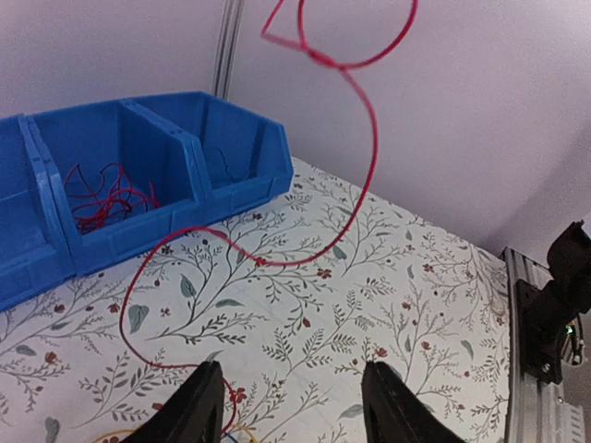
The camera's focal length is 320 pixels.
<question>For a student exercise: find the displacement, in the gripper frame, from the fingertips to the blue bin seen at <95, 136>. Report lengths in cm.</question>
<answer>Left: 28.9 centimeters / up: 2.7 centimeters / forward: 33.7 centimeters</answer>
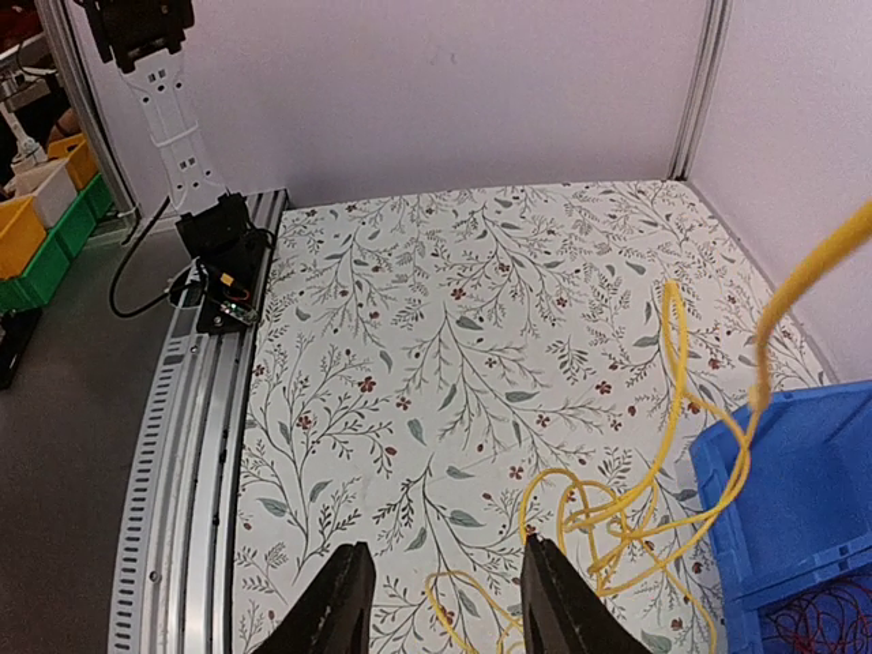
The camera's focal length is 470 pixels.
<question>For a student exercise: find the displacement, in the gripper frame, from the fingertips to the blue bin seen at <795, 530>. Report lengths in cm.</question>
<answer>Right: 34.9 centimeters / down: 23.6 centimeters / forward: 15.0 centimeters</answer>
